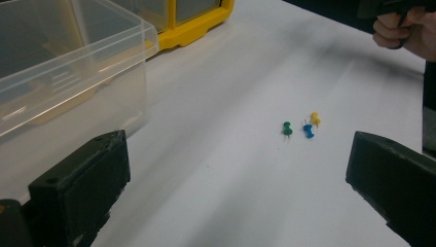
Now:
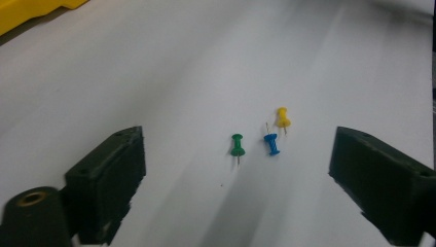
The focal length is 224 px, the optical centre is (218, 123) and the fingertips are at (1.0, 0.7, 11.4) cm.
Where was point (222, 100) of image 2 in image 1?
[276, 103]
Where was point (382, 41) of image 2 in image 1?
[381, 84]
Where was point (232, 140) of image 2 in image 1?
[284, 125]
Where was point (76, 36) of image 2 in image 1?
[186, 61]
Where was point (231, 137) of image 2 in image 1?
[283, 124]
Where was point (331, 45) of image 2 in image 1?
[346, 82]
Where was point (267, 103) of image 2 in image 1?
[305, 108]
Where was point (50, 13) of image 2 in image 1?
[171, 48]
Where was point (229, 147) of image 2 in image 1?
[282, 129]
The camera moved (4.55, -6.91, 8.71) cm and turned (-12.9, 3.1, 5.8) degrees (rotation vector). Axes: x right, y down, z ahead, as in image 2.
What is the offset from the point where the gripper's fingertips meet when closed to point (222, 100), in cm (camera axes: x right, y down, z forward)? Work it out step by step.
In image 1: (276, 103)
Lens distortion: small
Without the rotation = (276, 103) rotated by (12.9, -3.1, -5.8) degrees = (261, 45)
Disparity in y = 45 - 100 = -55 px
Pixels from centre = 45 - 123 = -78 px
Depth = (focal length * move down - pixels from centre * move ahead) / disparity = (224 * (-6.91) - (-78) * 8.71) / (-55) = (-1547.84 - (-679.38)) / (-55) = -868.46 / (-55) = 15.8 cm
Right of the camera = (x - centre x) * depth / focal length = (222 - 218) * 15.8 / 224 = 0.3 cm
Down from the camera = (y - centre y) * depth / focal length = (100 - 123) * 15.8 / 224 = -1.6 cm
From the fingertips = (right, down, depth) - fingertips = (0.3, -1.6, 15.8) - (1.0, 0.7, 11.4) = (-0.7, -2.3, 4.4) cm
Would the fingertips close on that exact spot? no
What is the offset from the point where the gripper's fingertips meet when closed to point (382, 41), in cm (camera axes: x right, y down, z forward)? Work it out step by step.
In image 1: (381, 84)
Lens distortion: small
Without the rotation = (381, 84) rotated by (12.9, -3.1, -5.8) degrees = (367, 15)
Disparity in y = 15 - 41 = -26 px
Pixels from centre = 15 - 123 = -108 px
Depth = (focal length * move down - pixels from centre * move ahead) / disparity = (224 * (-6.91) - (-108) * 8.71) / (-26) = (-1547.84 - (-940.68)) / (-26) = -607.16 / (-26) = 23.4 cm
Right of the camera: about 17.3 cm
Down from the camera: about -8.7 cm
From the fingertips = (right, down, depth) - fingertips = (17.3, -8.7, 23.4) - (1.0, 0.7, 11.4) = (16.3, -9.4, 12.0) cm
Would the fingertips close on that exact spot? no
